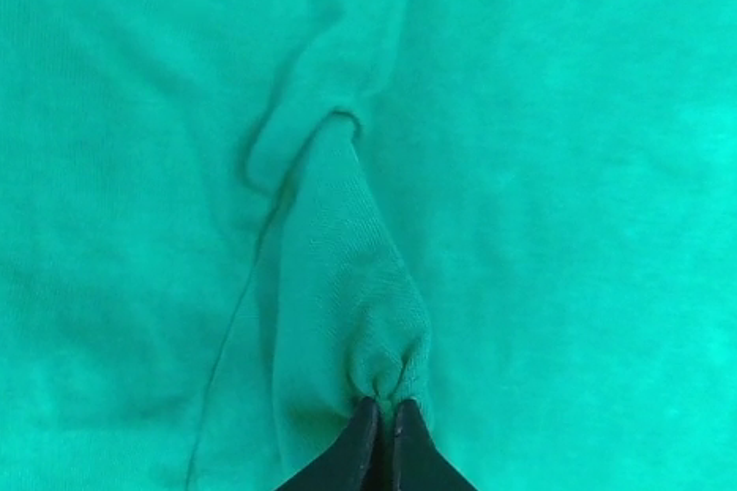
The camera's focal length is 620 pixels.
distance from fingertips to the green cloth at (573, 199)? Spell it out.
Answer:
seven centimetres
